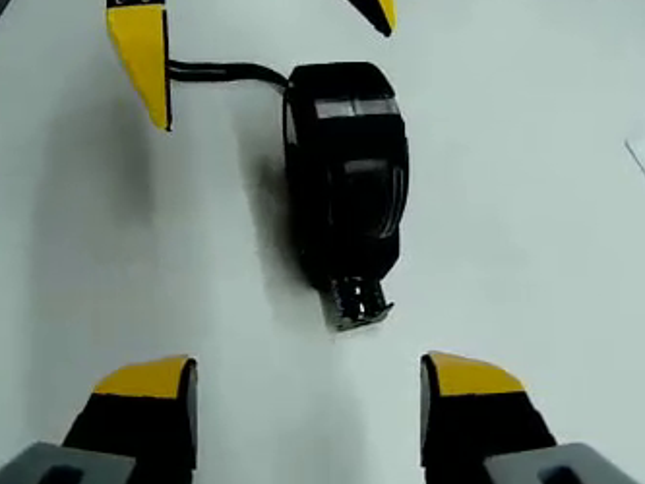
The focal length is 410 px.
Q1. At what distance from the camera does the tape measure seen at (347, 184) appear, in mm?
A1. The tape measure seen at (347, 184) sits about 151 mm away.

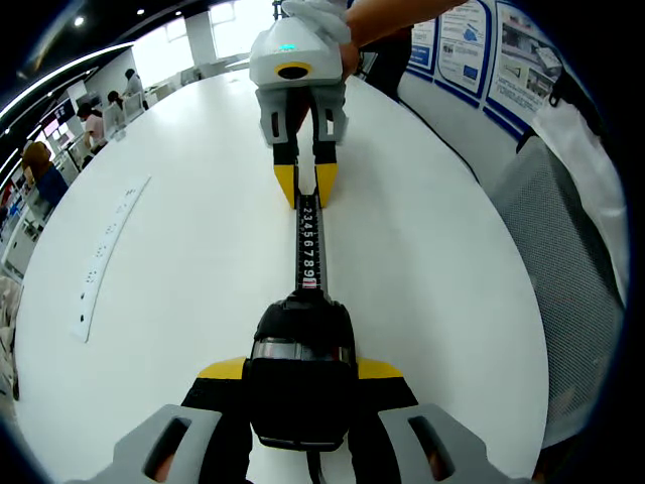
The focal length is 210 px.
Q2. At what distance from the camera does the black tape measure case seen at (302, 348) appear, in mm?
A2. The black tape measure case seen at (302, 348) sits about 76 mm away.

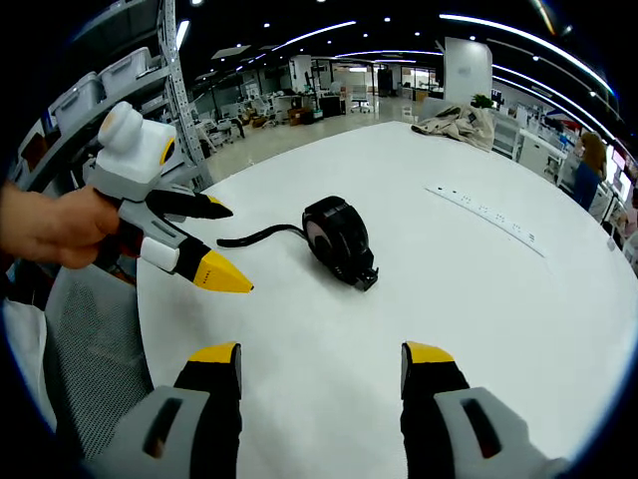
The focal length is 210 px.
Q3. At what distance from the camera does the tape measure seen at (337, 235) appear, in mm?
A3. The tape measure seen at (337, 235) sits about 216 mm away.

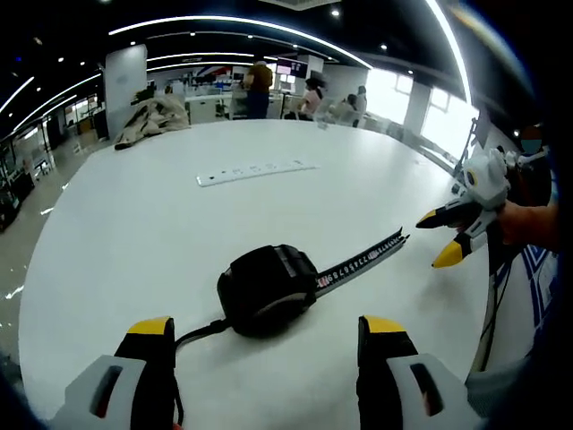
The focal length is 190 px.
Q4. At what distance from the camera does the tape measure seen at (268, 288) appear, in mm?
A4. The tape measure seen at (268, 288) sits about 124 mm away.

